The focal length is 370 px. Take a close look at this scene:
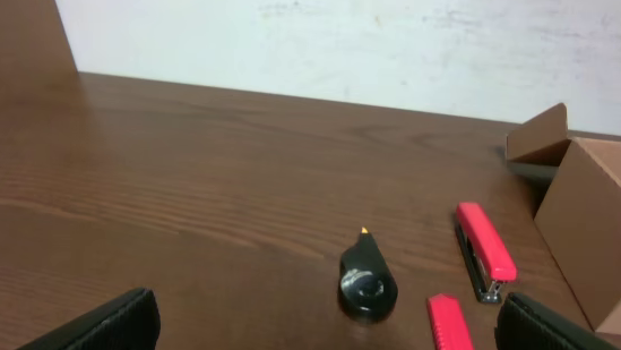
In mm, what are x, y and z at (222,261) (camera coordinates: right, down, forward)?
(-76, 75, 321)

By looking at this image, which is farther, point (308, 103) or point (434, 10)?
point (308, 103)

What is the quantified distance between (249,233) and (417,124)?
1.102ft

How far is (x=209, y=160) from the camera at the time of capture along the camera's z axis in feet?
1.49

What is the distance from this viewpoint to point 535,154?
1.257ft

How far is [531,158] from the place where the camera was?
1.308 ft

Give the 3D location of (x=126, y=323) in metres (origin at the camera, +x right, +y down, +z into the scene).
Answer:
(-0.042, 0.034, 0.085)

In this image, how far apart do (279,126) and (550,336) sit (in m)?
0.49

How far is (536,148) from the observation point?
0.38 meters

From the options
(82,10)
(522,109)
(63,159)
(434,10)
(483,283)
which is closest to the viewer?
(483,283)

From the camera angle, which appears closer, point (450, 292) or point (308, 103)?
point (450, 292)

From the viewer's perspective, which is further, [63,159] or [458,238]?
[63,159]

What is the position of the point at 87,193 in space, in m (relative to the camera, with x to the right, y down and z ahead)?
(-0.234, 0.019, 0.394)

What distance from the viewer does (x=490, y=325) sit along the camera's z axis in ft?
0.90

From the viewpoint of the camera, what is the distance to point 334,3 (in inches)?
21.18

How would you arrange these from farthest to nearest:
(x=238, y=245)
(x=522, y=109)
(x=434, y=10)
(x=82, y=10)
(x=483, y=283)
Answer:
(x=82, y=10)
(x=522, y=109)
(x=434, y=10)
(x=238, y=245)
(x=483, y=283)

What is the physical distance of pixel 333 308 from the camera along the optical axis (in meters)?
0.28

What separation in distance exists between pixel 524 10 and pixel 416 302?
438 millimetres

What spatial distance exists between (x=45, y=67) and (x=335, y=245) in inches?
23.35

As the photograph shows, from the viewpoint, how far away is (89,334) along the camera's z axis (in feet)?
0.24

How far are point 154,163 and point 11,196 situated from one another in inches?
5.46

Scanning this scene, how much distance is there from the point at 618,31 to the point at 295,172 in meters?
0.48

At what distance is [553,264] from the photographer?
32.8 cm
